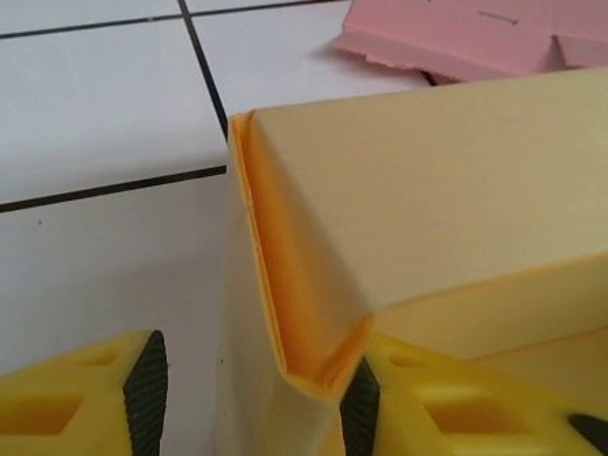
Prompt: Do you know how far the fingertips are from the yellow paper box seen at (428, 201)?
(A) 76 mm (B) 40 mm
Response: B

